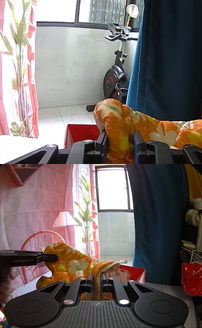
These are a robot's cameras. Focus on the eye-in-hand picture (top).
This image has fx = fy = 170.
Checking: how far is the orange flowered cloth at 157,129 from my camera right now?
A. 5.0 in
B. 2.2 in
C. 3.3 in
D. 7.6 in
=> D. 7.6 in
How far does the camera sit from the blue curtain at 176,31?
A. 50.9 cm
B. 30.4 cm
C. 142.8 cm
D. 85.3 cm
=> A. 50.9 cm
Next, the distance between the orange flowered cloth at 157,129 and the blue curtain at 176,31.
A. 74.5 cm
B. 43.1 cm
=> B. 43.1 cm
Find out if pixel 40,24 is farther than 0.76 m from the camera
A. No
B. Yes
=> B. Yes
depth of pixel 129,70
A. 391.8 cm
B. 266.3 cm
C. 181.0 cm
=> C. 181.0 cm
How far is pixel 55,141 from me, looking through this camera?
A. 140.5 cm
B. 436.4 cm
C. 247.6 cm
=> A. 140.5 cm
